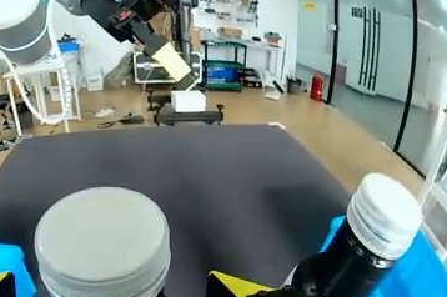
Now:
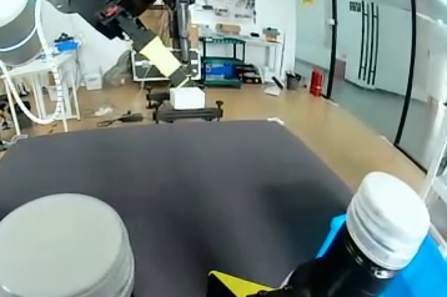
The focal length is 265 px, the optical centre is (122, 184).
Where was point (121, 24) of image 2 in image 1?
[134, 28]
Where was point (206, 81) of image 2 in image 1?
[207, 84]
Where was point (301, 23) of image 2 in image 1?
[303, 28]
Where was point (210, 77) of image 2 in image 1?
[211, 81]
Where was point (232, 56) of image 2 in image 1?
[234, 60]
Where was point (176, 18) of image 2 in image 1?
[179, 21]
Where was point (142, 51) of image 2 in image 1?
[154, 56]
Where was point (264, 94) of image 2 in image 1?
[264, 98]
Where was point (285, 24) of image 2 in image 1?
[287, 29]
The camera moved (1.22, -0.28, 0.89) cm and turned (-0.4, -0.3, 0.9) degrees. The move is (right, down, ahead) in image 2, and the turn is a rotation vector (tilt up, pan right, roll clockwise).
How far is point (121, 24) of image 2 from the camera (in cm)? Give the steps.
Match in image 1: (134, 28)
Lens distortion: too large to triangulate
Depth by eye ≈ 24.6 cm
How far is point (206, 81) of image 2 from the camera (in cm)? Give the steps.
Match in image 1: (207, 84)
Lens distortion: too large to triangulate
Depth by eye ≈ 345.3 cm
